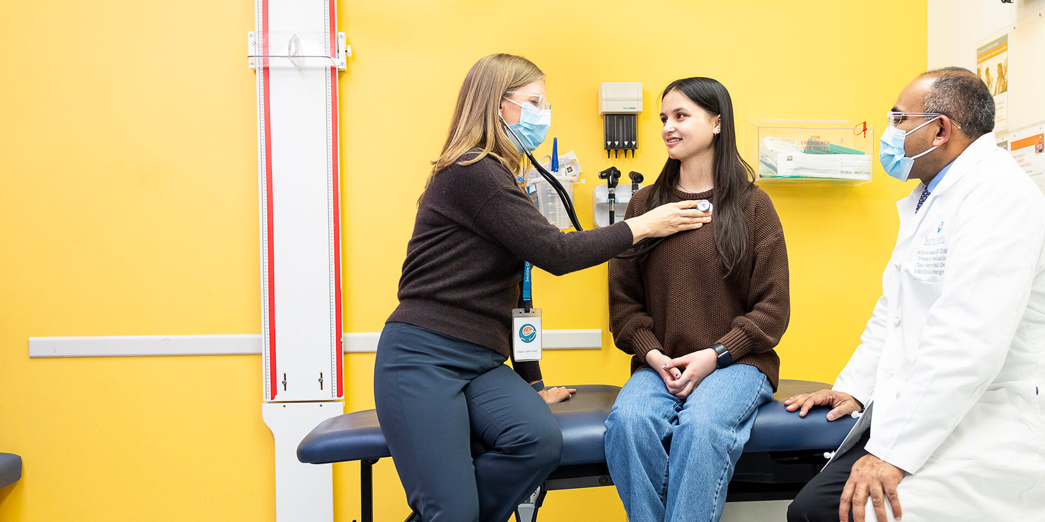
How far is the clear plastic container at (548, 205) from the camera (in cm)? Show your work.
Endpoints: (560, 176), (560, 229)
Real size ~ 20.4 cm
Size in the image = 229 - 176 = 53 px
Focal length ~ 610 px
Distance from the camera = focal length * real size / size in the image = 610 * 20.4 / 53 = 234.8 cm
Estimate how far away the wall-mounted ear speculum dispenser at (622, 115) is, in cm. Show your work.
Endpoints: (626, 81), (626, 158)
Real size ~ 29.8 cm
Size in the image = 158 - 81 = 77 px
Distance from the camera = focal length * real size / size in the image = 610 * 29.8 / 77 = 236.1 cm
